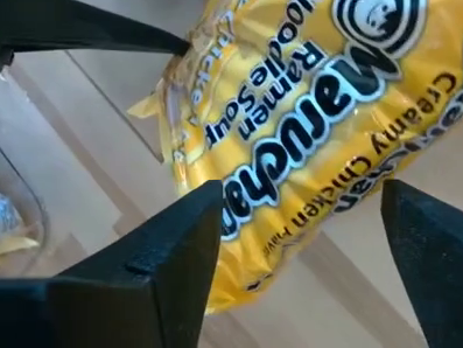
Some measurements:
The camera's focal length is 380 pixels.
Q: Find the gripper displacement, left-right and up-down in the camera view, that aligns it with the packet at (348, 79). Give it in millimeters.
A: right by 8 mm and up by 36 mm
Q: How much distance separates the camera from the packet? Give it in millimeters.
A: 97 mm
